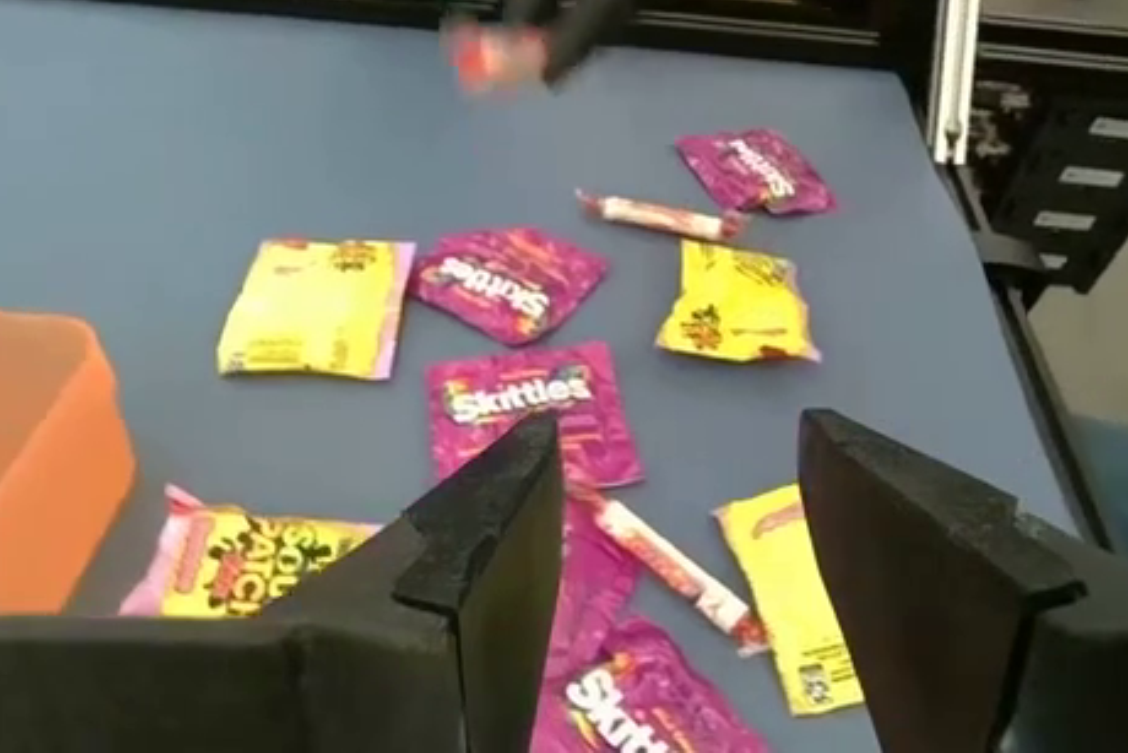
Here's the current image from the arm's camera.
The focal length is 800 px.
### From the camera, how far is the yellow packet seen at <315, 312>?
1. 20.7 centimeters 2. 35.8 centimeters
2

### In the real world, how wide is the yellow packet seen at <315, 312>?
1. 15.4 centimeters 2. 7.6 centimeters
2

